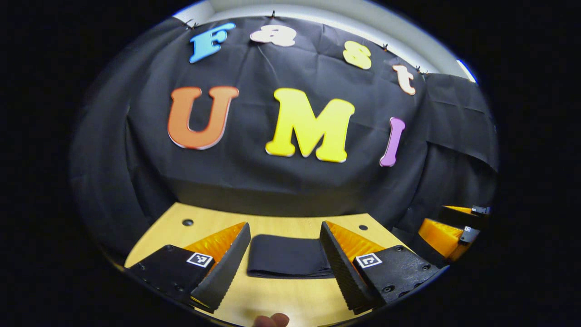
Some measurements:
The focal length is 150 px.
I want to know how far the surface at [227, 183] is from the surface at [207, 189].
Just about 3.9 in.
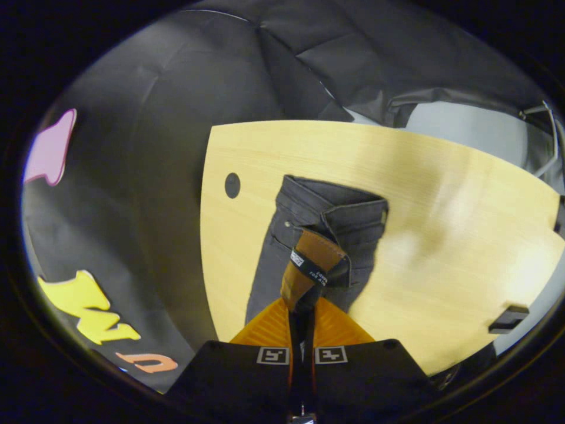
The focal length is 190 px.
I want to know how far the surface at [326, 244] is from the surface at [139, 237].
Just about 17.9 in.
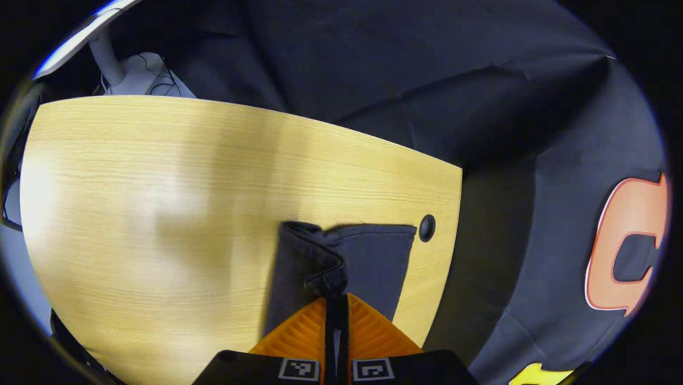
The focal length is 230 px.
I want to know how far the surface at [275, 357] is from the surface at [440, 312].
Just about 21.7 in.
